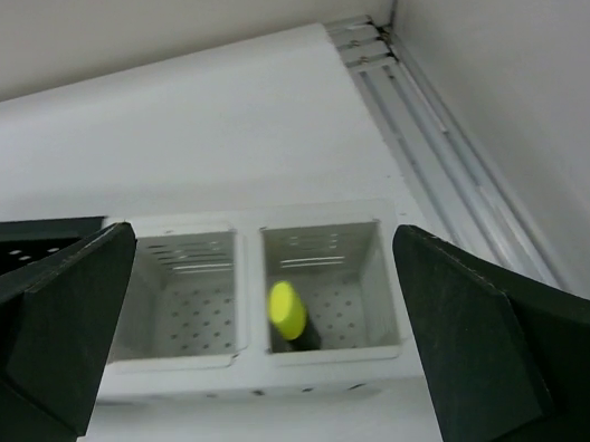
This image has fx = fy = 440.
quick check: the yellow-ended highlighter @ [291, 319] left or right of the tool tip right
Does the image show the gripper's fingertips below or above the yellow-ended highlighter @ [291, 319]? above
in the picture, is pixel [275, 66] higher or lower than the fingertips higher
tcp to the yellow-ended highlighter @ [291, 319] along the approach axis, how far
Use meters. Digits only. 0.015
